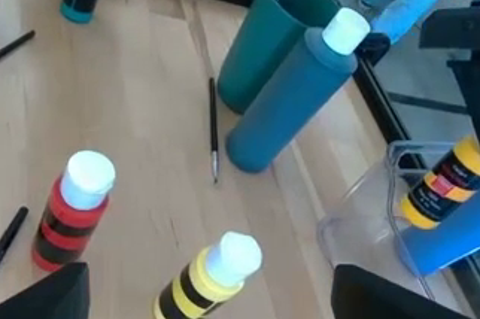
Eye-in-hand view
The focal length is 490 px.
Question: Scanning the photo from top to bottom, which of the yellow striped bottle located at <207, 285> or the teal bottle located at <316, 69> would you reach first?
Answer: The teal bottle

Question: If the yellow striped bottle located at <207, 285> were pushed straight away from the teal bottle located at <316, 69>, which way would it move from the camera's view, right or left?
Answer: Left

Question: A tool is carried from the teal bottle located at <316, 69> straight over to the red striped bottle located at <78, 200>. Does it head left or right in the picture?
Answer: Left

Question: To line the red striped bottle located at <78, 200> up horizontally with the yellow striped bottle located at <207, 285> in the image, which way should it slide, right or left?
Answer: Right

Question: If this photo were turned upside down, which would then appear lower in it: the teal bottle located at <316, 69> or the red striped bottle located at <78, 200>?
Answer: The teal bottle

